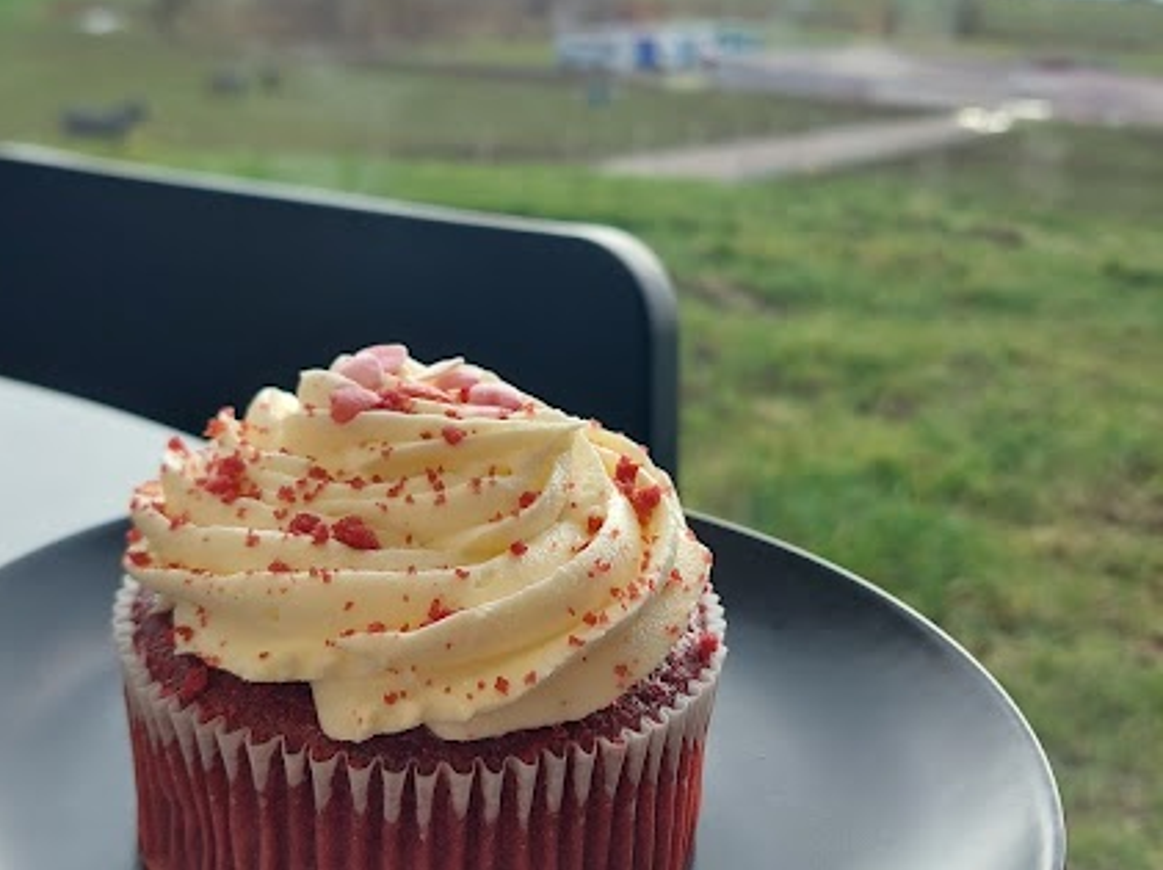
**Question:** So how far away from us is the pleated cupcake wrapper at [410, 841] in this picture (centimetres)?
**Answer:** 30.4 cm

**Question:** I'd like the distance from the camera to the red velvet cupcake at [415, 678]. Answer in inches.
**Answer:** 11.8 in

